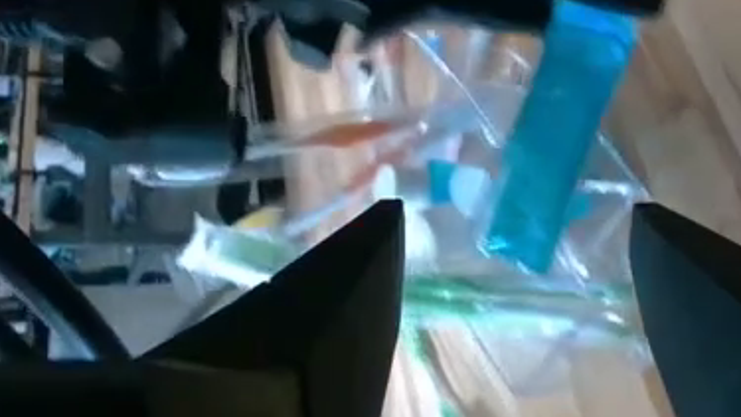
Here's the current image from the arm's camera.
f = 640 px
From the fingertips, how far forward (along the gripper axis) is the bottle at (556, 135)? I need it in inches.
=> 2.1 in.
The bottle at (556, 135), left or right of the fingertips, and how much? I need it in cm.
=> 1.3 cm to the right.
